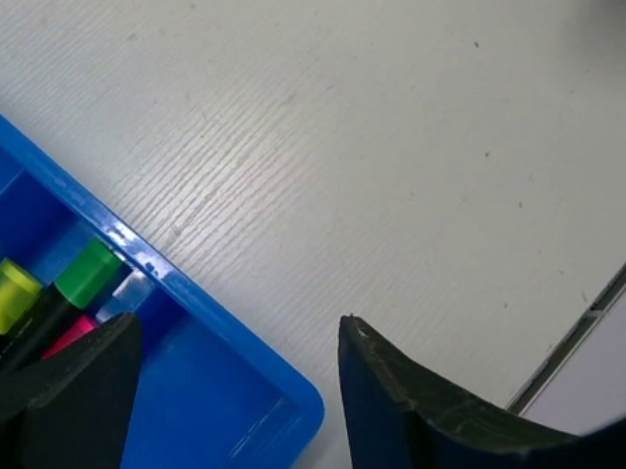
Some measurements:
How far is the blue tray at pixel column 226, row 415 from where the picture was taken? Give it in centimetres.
28.9 centimetres
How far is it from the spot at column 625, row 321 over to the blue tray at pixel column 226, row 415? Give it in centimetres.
23.3 centimetres
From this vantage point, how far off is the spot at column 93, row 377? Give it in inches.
4.1 inches
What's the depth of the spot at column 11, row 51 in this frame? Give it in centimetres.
31.5 centimetres
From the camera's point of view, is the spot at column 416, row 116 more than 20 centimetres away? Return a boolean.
true
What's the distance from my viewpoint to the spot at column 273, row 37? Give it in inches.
13.2 inches
